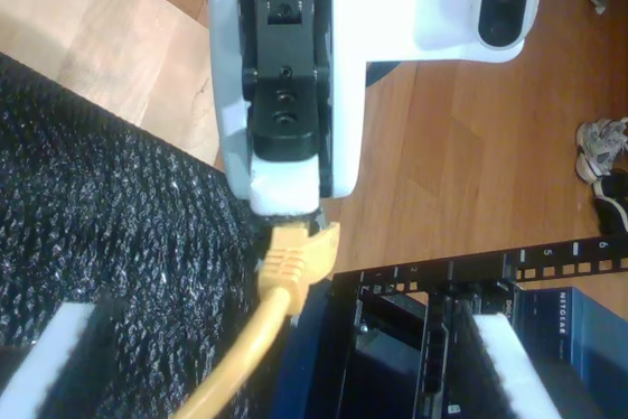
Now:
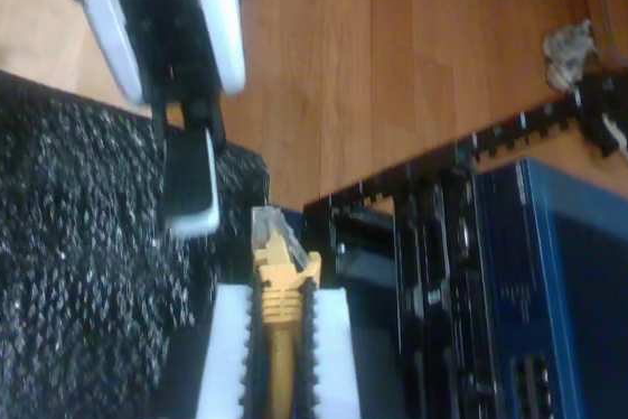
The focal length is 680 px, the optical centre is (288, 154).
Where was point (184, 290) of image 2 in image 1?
[211, 347]
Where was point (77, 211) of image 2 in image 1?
[130, 250]
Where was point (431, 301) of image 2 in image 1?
[450, 413]
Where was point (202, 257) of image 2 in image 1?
[234, 314]
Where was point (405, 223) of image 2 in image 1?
[437, 323]
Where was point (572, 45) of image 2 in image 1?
[606, 140]
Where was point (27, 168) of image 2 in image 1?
[93, 200]
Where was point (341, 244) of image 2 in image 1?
[364, 323]
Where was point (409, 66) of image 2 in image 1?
[443, 130]
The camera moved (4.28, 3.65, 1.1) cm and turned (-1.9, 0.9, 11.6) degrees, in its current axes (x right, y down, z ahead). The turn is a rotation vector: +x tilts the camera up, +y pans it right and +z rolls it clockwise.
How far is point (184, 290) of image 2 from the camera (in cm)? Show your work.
Same point in image 1: (211, 347)
Lens distortion: small
With the camera's turn undone = (211, 347) rotated by (1.9, -0.9, -11.6) degrees = (239, 336)
Parallax in x = 239 − 184 = 55 px
Pixels from centre = 239 − 288 = -49 px
Depth = (focal length × move right − pixels from centre × move ahead) ÷ parallax = (680 × 4.28 − (-49) × 1.1) ÷ 55 = (2910.4 − (-53.9)) ÷ 55 = 2964.3 ÷ 55 = 53.9 cm
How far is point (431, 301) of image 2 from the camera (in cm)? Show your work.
Same point in image 1: (450, 413)
Lens distortion: small
With the camera's turn undone = (450, 413) rotated by (1.9, -0.9, -11.6) degrees = (483, 351)
Parallax in x = 483 − 431 = 52 px
Pixels from centre = 483 − 288 = 195 px
Depth = (focal length × move right − pixels from centre × move ahead) ÷ parallax = (680 × 4.28 − 195 × 1.1) ÷ 52 = (2910.4 − 214.5) ÷ 52 = 2695.9 ÷ 52 = 51.8 cm
